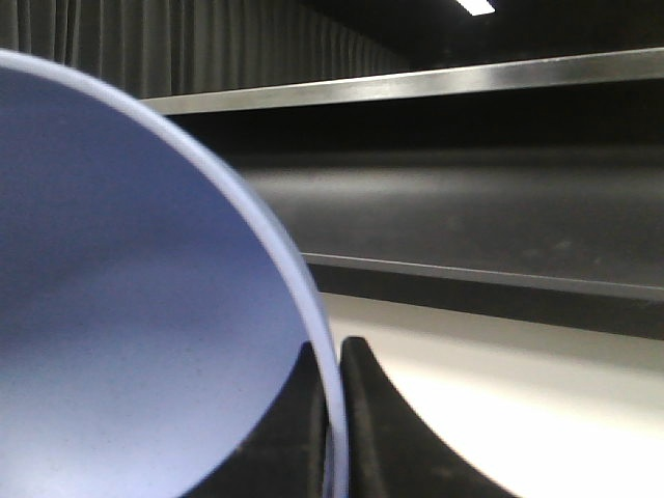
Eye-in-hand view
the point at (599, 375) camera depth ... 0.320 m.
depth reading for the point at (412, 226) ... 0.326 m.
the point at (612, 454) vs the point at (48, 441) farther ... The point at (612, 454).
deeper object, the point at (254, 184) vs the point at (238, 301) ... The point at (254, 184).
Distance (the point at (238, 301), the point at (254, 184)) ... 0.268 m.
sensor-to-point at (332, 213) distance ... 0.357 m.
direct distance the point at (599, 375)–the point at (332, 213) ... 0.199 m.
